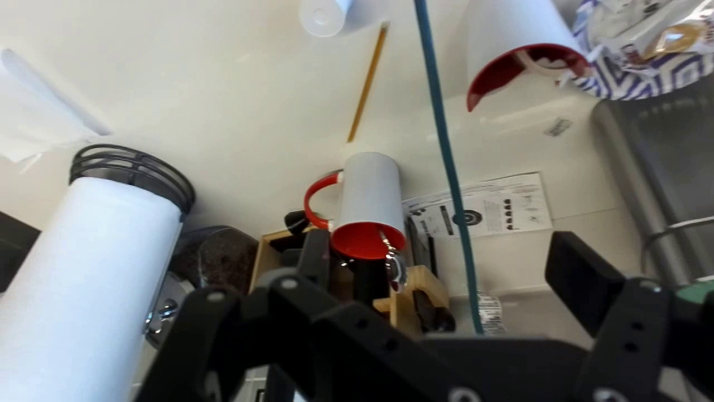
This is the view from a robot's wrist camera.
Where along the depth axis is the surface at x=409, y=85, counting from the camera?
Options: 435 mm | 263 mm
435 mm
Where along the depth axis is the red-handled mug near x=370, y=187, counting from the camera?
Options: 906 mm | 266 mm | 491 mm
491 mm
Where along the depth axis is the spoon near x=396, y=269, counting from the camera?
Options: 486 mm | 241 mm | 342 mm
486 mm
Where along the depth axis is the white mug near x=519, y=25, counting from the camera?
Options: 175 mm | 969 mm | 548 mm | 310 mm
310 mm
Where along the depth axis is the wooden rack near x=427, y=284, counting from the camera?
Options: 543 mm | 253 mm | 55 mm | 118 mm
543 mm
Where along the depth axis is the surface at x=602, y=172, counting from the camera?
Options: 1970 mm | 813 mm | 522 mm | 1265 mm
522 mm
